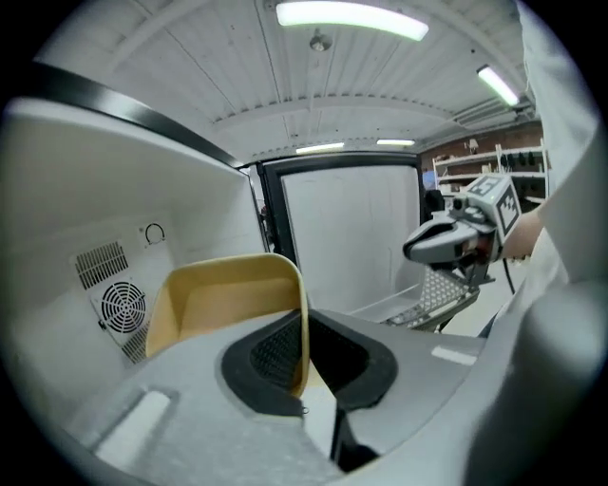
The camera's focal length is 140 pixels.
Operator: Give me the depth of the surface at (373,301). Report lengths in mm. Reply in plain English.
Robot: Looking through the camera, the surface at (373,301) is about 354mm away.
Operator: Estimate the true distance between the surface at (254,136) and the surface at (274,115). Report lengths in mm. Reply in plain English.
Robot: The Euclidean distance from the surface at (254,136) to the surface at (274,115) measures 1087mm.
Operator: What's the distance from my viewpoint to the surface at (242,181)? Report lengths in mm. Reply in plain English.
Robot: As far as I can tell, the surface at (242,181) is 245mm from the camera.
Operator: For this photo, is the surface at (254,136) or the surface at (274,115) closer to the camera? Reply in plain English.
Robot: For the surface at (254,136) versus the surface at (274,115), closer to the camera is the surface at (274,115).
